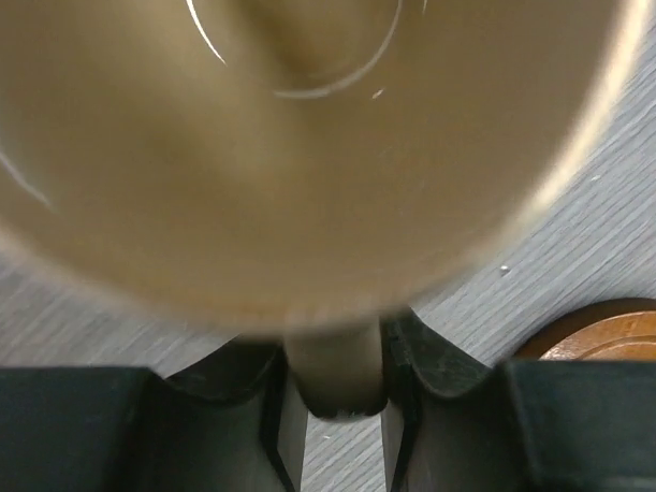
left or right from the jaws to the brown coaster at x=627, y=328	Right.
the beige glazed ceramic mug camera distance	14 centimeters.
